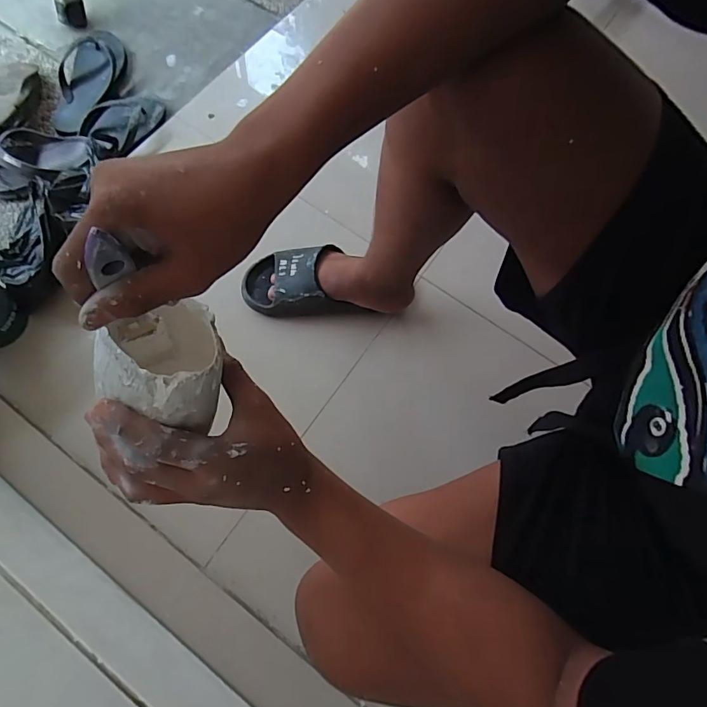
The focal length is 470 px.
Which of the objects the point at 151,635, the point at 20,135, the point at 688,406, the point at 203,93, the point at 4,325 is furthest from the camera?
the point at 203,93

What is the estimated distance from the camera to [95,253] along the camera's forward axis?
21.4 cm

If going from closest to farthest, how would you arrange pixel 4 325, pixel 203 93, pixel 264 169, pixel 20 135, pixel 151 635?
pixel 264 169, pixel 151 635, pixel 4 325, pixel 20 135, pixel 203 93

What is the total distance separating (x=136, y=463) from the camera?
29.9cm

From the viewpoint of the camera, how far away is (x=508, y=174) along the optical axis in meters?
0.355

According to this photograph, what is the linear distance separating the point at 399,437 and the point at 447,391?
0.374 ft

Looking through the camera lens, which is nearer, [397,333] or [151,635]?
[151,635]

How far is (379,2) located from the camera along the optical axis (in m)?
0.255

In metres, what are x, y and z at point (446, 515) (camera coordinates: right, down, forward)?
(0.083, 0.147, 0.436)

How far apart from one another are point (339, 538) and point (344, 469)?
44.0cm

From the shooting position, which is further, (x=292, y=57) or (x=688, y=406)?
(x=292, y=57)

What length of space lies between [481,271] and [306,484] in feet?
2.313

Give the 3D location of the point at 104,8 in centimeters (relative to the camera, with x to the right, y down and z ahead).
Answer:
(-56.1, -77.6, 98.6)

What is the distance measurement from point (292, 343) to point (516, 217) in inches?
18.53

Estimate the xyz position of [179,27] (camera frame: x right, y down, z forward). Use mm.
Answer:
(-379, -708, 964)

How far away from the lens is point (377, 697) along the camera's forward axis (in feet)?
1.282

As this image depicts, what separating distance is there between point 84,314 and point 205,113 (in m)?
0.828

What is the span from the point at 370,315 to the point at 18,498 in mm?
601

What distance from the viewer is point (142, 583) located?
0.632m

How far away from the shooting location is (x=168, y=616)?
0.626 meters

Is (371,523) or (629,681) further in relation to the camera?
(371,523)

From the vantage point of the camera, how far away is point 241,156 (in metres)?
0.245

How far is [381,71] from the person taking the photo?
0.256 meters
